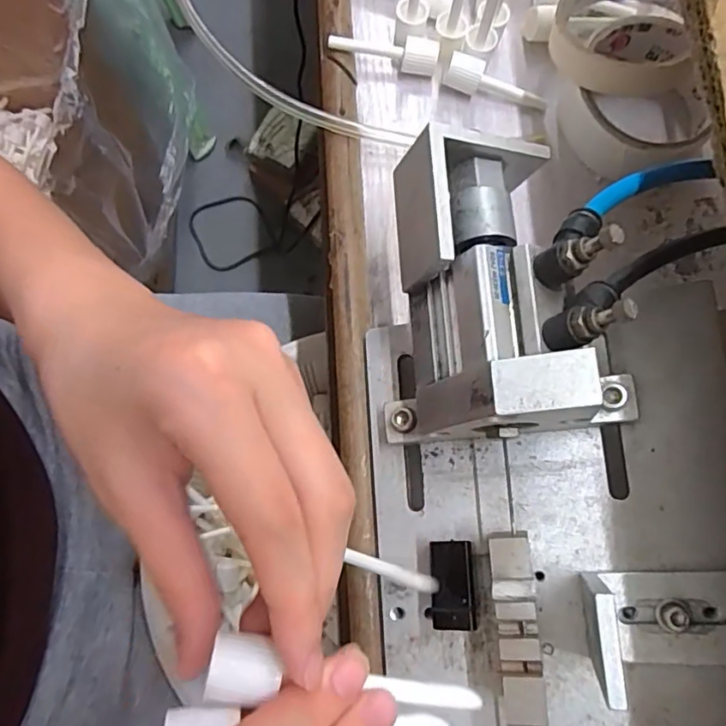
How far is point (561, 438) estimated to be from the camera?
9.96 inches

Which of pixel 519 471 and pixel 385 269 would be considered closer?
pixel 519 471

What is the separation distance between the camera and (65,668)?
365 mm

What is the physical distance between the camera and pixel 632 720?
0.220 metres

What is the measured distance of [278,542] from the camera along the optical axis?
0.135 m

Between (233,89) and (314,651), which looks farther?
(233,89)

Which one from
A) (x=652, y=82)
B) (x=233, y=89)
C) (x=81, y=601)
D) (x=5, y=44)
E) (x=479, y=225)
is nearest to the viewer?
(x=479, y=225)

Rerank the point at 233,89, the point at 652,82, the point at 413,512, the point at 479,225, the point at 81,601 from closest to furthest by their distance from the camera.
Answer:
1. the point at 479,225
2. the point at 413,512
3. the point at 652,82
4. the point at 81,601
5. the point at 233,89

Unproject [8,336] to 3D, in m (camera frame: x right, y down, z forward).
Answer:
(-0.257, -0.018, 0.406)

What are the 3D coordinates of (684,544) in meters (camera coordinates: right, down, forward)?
(0.134, 0.076, 0.228)

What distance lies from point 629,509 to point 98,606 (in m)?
0.360

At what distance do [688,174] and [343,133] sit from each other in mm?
179

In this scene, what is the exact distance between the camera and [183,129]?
2.589 ft

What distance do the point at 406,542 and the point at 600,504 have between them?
0.089m

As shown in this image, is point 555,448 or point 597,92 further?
point 597,92

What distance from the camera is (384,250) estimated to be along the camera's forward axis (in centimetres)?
32.4

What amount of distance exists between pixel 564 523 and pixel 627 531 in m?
0.026

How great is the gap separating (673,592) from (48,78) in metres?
0.900

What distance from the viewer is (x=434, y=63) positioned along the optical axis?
345 mm

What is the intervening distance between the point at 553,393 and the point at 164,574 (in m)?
0.137

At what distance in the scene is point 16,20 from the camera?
2.328 feet

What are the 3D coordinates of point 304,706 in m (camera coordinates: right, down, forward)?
(-0.015, 0.091, 0.142)

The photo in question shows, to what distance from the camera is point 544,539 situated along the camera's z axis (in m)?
0.244
